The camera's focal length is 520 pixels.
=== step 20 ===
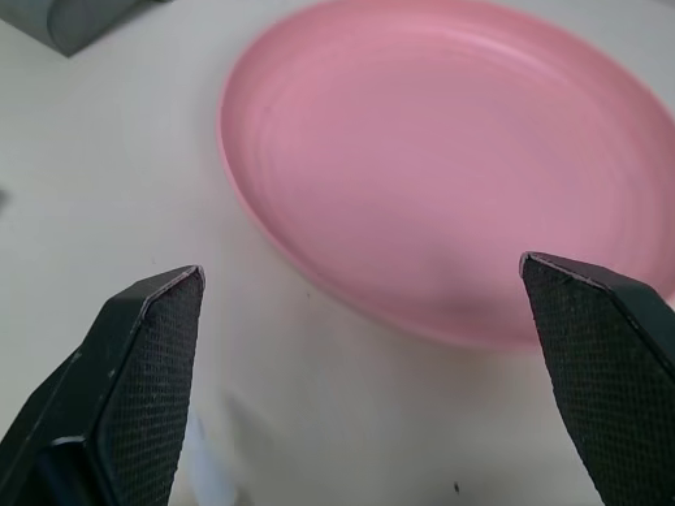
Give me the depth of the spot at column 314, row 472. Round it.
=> 15cm
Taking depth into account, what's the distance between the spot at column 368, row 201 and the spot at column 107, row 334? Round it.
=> 16cm
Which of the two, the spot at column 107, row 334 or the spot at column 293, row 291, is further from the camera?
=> the spot at column 293, row 291
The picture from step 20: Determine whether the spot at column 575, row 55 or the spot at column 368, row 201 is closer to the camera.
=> the spot at column 368, row 201
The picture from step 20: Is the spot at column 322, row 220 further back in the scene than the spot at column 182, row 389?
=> yep
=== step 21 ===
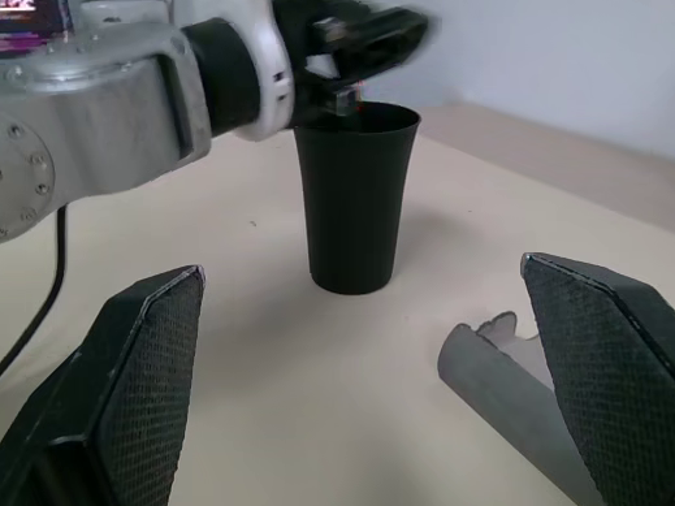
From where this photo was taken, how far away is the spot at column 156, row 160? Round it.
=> 21cm
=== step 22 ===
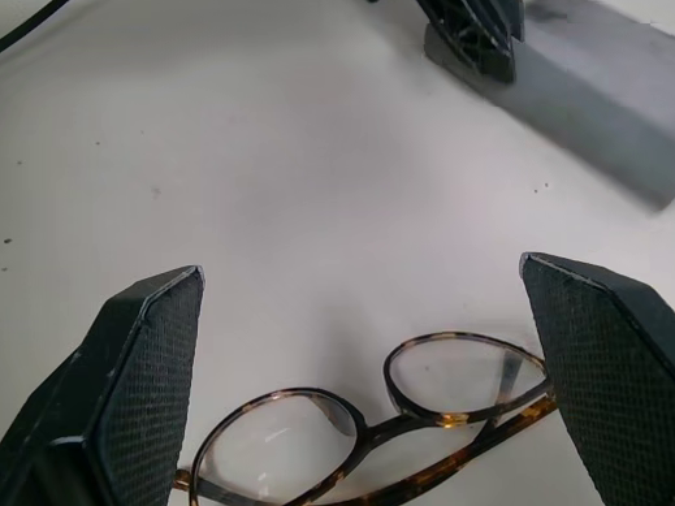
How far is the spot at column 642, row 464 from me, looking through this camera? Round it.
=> 7cm
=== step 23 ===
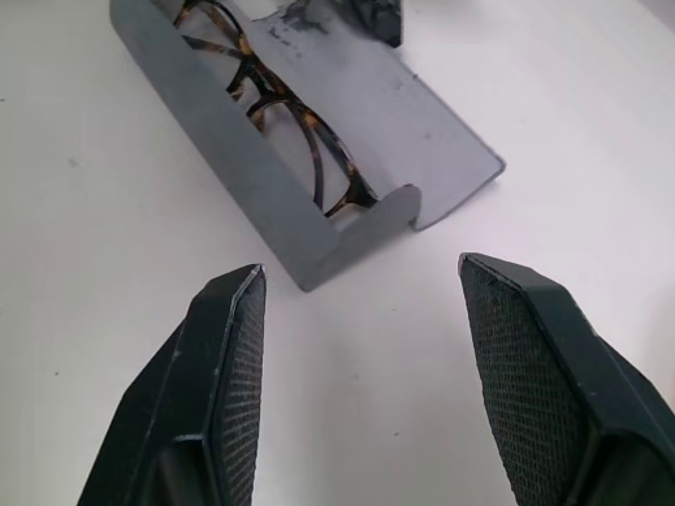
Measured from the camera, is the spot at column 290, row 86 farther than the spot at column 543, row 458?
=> yep
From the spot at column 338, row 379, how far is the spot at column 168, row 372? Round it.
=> 12cm
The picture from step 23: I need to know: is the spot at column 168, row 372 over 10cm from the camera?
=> nope
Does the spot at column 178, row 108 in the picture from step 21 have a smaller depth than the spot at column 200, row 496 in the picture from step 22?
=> nope
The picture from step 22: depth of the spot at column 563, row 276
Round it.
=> 9cm
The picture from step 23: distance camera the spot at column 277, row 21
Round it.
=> 26cm
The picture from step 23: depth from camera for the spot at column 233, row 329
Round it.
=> 7cm
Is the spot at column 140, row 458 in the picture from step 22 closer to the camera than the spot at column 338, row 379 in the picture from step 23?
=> yep
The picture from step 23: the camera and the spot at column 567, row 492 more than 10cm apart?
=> nope
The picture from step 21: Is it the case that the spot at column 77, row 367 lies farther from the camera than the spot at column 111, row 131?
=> nope
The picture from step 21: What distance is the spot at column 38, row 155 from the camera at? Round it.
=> 18cm
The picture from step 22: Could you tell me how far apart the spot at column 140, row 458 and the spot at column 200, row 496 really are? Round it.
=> 10cm
